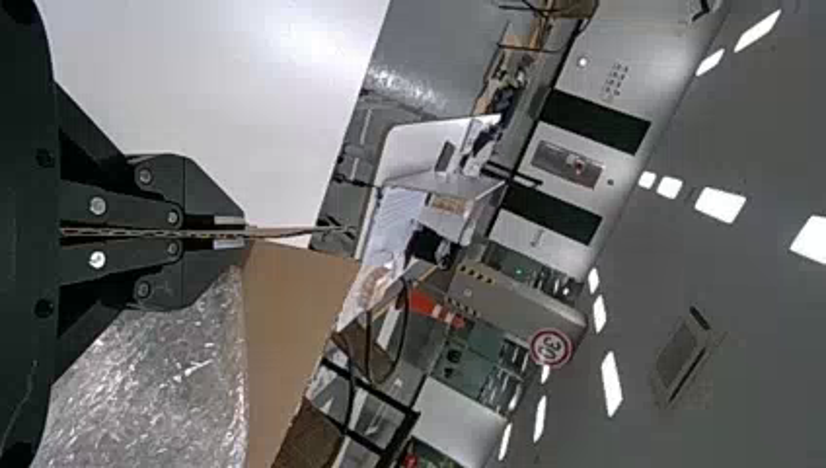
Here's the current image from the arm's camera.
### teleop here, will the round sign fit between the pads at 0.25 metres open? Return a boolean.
false

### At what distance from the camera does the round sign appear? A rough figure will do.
4.8 metres

